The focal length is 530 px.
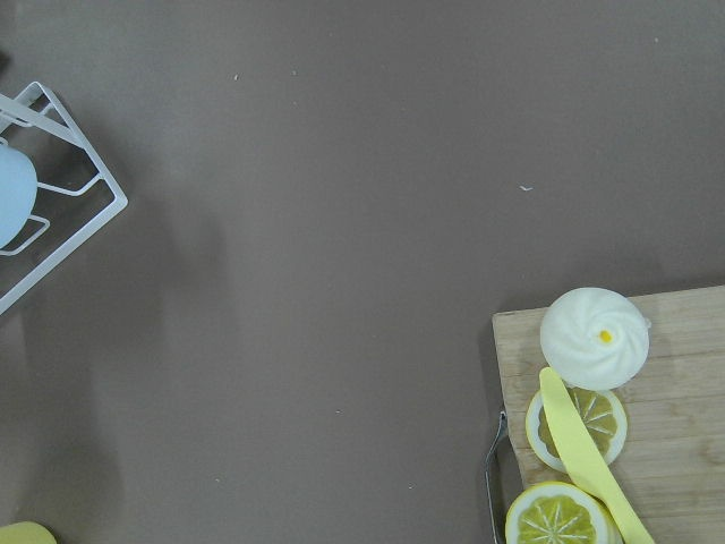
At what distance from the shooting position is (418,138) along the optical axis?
37.5 cm

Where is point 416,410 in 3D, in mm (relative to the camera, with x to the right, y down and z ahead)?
(36, 92, 356)

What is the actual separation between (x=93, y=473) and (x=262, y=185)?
0.250 m

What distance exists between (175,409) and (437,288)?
8.32 inches

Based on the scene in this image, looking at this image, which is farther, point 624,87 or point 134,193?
point 134,193

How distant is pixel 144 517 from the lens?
383 millimetres

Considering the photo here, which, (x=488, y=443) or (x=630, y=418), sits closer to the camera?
(x=630, y=418)

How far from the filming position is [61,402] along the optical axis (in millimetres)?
404

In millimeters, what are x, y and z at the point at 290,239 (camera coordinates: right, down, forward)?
(-53, -26, 385)

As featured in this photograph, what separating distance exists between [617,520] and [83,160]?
1.489ft

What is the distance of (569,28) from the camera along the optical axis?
0.364 metres

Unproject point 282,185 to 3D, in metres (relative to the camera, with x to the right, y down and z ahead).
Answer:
(-0.060, -0.067, 0.390)

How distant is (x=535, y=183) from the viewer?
35.7cm

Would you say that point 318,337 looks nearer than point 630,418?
No

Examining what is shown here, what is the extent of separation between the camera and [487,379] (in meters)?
0.350

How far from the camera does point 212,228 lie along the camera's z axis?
39.7cm

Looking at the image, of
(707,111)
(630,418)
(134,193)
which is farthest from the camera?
(134,193)

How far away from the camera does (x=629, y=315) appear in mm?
293

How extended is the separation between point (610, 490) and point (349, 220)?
23.6 centimetres

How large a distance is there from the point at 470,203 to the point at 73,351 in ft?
1.053

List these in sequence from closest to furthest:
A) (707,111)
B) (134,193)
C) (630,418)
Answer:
(630,418)
(707,111)
(134,193)

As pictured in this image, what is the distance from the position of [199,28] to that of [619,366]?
386 mm

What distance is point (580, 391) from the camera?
0.319 m
